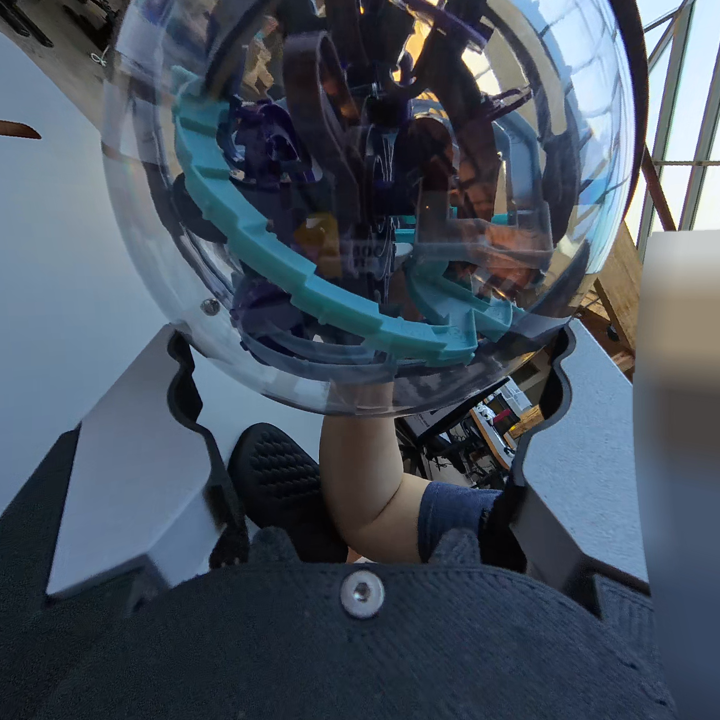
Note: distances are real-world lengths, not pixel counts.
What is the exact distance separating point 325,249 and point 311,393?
1.77 inches

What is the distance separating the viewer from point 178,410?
3.56 inches

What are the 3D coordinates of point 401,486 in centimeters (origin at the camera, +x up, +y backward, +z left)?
(-15.3, -45.8, -5.3)

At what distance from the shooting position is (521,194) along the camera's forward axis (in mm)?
88

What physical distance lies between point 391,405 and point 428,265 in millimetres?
45

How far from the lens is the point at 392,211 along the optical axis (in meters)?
0.090

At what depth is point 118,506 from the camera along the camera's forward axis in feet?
0.225

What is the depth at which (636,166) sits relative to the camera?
9.1 cm

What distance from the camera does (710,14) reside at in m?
4.172

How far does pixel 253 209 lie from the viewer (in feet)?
0.266

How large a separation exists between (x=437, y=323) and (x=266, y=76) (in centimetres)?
7.0

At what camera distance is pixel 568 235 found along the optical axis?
93mm

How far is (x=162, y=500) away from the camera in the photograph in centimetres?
6.9

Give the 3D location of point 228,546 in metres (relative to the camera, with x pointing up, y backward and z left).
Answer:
(-0.146, -0.304, 0.103)

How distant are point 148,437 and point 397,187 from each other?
8.1cm

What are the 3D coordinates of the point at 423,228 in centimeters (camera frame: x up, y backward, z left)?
(3.4, -9.1, -1.6)

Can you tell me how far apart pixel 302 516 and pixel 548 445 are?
383 millimetres

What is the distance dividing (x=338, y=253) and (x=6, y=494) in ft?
0.875
